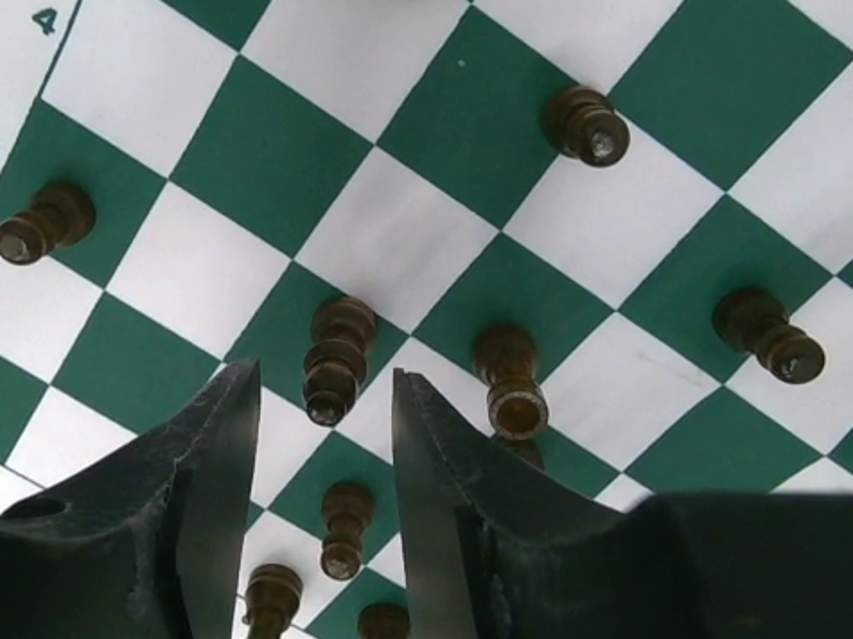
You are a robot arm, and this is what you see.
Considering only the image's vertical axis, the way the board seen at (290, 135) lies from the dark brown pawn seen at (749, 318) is up.
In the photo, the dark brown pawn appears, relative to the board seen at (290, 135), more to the right.
